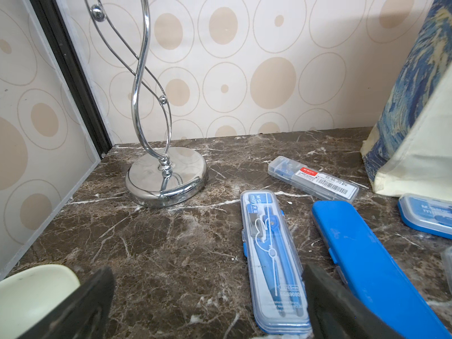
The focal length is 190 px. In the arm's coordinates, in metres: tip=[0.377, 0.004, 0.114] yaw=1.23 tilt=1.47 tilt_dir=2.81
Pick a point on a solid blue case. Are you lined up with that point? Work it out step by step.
Solid blue case: at (364, 264)
Going straight down, the gripper lands: below the image
Offset right in the image ≈ 0.146 m
Offset up in the image ≈ 0.055 m
Image right, in the arm's axes = (cos(yaw), sin(yaw)) = (cos(1.23), sin(1.23)) = (0.334, 0.942)
Image up, in the arm's axes = (-sin(yaw), cos(yaw)) = (-0.942, 0.334)
Move = offset right × image right + offset up × image up = 0.146 × (0.334, 0.942) + 0.055 × (-0.942, 0.334) = (-0.003, 0.156) m
Goal = tip + move = (0.377, 0.004) + (-0.003, 0.156) = (0.374, 0.160) m
Distance to move = √((-0.003)² + 0.156²) = 0.156 m
Lined up (within 0.02 m)? 0.156 ≥ 0.02, so no
